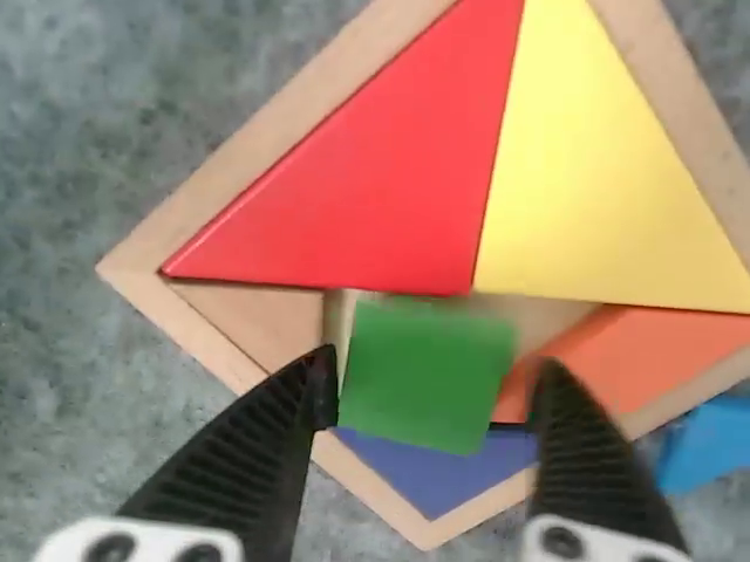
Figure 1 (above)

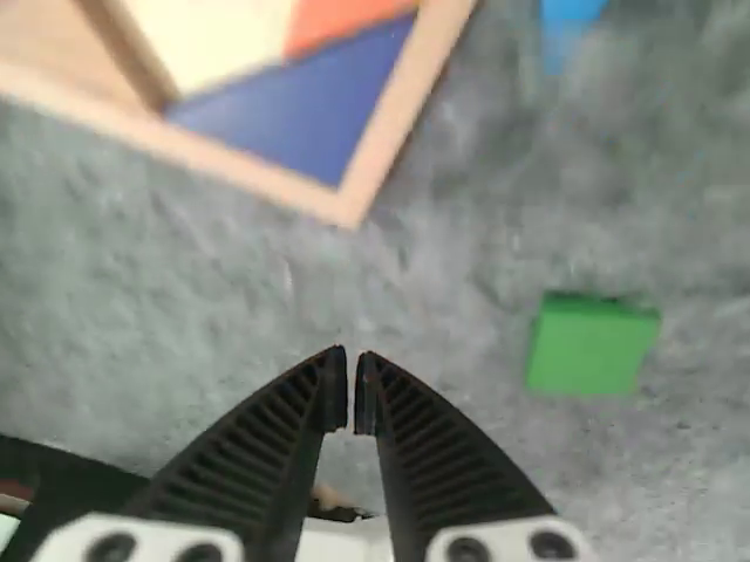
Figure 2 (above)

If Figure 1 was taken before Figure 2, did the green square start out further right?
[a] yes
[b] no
[b] no
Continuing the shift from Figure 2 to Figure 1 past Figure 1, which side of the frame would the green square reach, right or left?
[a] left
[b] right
[a] left
